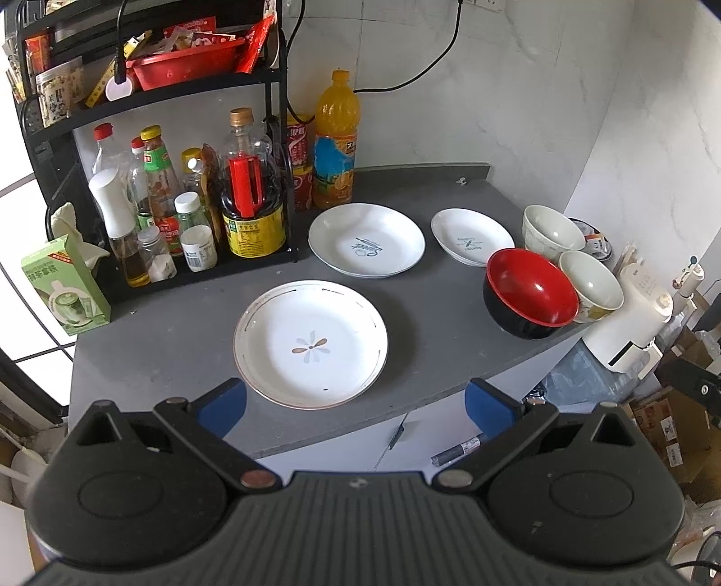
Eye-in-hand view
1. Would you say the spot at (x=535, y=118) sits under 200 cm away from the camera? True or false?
True.
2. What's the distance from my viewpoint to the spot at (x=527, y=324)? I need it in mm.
422 mm from the camera.
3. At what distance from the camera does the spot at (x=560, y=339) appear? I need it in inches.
Roughly 20.4 in from the viewpoint.
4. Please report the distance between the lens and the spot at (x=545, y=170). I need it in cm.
Maybe 93.4 cm.
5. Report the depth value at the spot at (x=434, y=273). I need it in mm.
Estimated at 570 mm.
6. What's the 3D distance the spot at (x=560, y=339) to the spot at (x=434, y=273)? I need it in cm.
Just about 26.3 cm.
